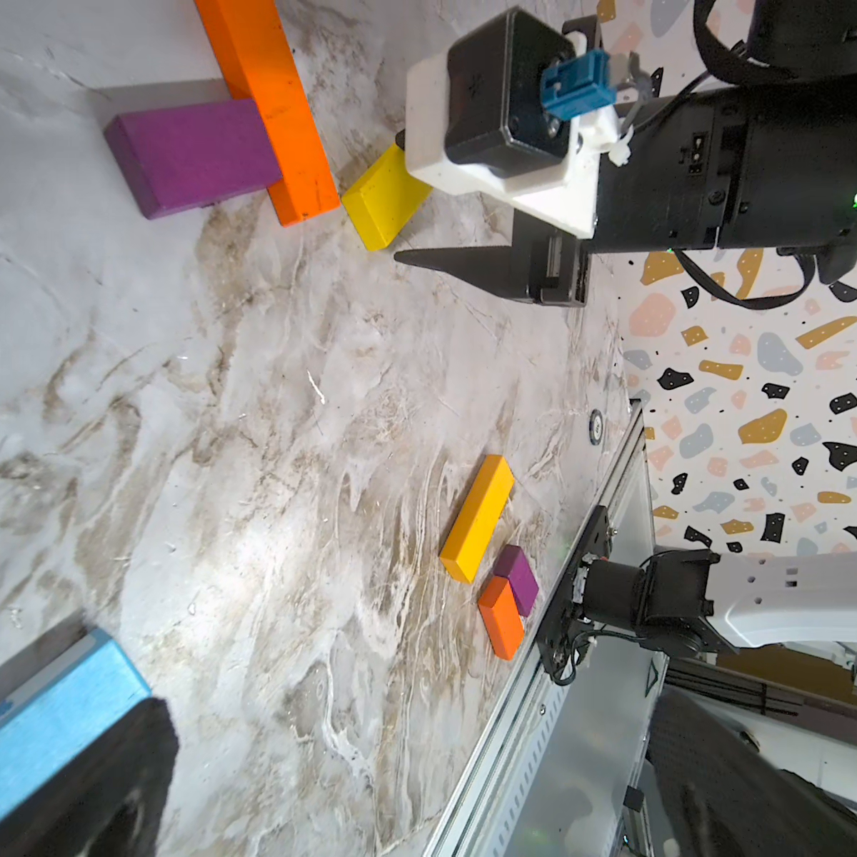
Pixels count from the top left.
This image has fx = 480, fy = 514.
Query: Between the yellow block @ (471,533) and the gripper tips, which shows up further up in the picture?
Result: the yellow block @ (471,533)
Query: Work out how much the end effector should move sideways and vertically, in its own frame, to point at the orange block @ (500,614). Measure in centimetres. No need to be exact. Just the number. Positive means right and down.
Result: [7, 19]
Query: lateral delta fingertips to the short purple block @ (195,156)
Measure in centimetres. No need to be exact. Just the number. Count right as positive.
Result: -8
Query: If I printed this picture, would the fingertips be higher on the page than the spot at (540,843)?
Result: yes
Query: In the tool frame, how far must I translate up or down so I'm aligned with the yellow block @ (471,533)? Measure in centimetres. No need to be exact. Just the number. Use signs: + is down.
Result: 12
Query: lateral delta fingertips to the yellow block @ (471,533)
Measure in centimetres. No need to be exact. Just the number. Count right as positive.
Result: 4
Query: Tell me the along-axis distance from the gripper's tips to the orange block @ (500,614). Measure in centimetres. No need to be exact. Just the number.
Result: 22
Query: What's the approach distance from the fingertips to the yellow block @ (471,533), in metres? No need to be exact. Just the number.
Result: 0.21
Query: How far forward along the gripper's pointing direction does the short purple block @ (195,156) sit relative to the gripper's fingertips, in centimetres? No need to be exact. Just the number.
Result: 14
